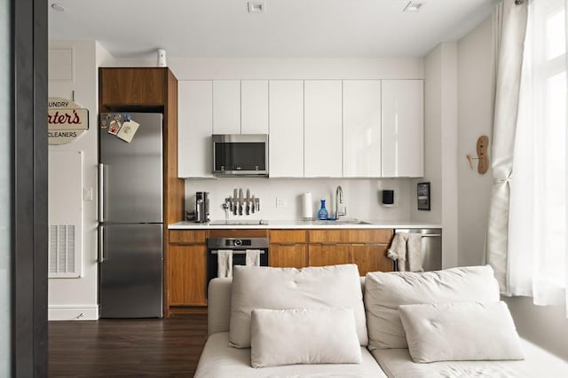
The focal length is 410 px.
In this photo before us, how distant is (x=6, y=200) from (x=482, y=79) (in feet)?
12.1

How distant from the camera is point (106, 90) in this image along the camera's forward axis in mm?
4059

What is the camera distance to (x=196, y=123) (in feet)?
14.8

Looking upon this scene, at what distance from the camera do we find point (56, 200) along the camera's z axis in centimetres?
396

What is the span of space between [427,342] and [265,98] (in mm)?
3294

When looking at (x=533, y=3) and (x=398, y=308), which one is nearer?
(x=398, y=308)

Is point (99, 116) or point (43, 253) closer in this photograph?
point (43, 253)

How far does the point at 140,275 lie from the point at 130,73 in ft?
6.62

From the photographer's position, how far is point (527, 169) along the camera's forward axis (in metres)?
2.85

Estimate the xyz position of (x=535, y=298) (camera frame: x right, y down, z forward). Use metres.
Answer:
(1.66, 0.73, 2.69)

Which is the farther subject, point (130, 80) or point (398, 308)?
point (130, 80)

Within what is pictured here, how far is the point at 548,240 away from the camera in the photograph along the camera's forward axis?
263 centimetres

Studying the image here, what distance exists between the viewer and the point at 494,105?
3.18 meters

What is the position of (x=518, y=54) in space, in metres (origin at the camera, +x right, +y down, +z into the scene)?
(1.70, -0.97, 2.94)

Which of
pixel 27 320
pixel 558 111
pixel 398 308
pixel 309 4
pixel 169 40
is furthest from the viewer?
pixel 169 40

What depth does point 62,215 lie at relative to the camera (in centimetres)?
398

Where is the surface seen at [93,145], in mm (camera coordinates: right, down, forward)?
(-1878, -433, 4012)

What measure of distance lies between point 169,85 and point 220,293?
2678 mm

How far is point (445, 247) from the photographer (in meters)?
4.11

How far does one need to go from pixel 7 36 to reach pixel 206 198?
11.3ft

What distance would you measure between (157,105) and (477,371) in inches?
142

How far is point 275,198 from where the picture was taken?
4836mm

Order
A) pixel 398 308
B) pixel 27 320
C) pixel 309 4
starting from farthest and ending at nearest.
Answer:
pixel 309 4 > pixel 398 308 > pixel 27 320
